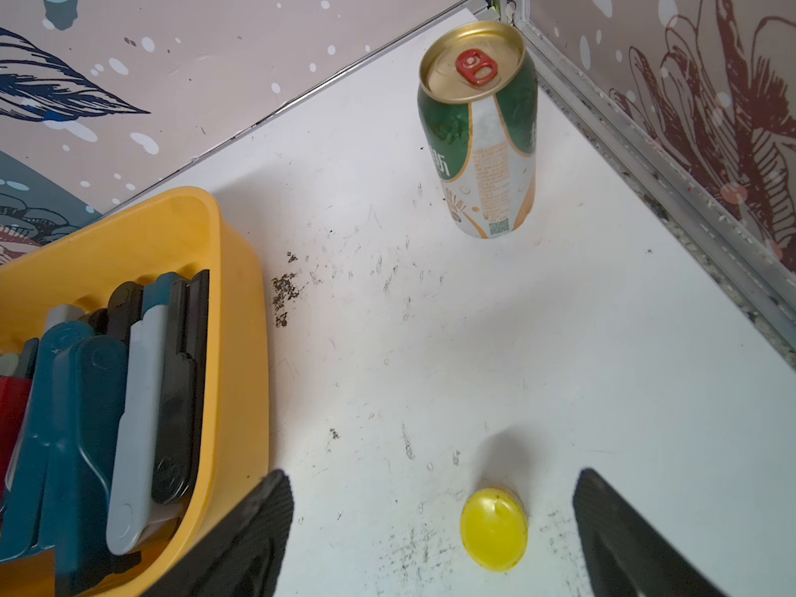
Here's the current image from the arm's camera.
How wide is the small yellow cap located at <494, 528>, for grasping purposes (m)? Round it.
0.03 m
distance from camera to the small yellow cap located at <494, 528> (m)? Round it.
0.16 m
